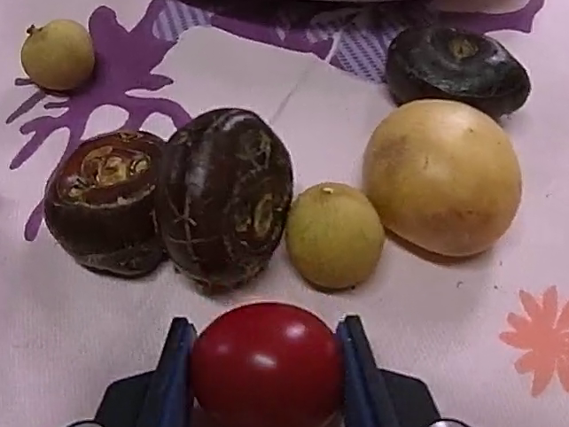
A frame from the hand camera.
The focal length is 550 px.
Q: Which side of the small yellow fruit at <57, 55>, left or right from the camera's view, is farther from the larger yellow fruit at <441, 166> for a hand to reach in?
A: Left
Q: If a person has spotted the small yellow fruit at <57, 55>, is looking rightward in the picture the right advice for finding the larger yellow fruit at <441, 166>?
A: Yes
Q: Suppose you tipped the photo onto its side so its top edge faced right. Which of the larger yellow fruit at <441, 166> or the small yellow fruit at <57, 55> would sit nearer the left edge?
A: The larger yellow fruit
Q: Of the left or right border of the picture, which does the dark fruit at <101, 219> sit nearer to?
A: Left
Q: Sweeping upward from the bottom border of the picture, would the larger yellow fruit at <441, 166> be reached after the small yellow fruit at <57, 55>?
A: No
